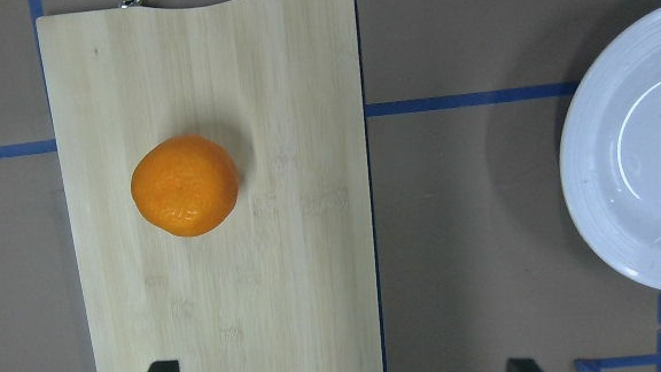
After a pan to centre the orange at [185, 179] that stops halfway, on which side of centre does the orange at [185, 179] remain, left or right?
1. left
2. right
1
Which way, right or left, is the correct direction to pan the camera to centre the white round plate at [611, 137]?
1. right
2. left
1
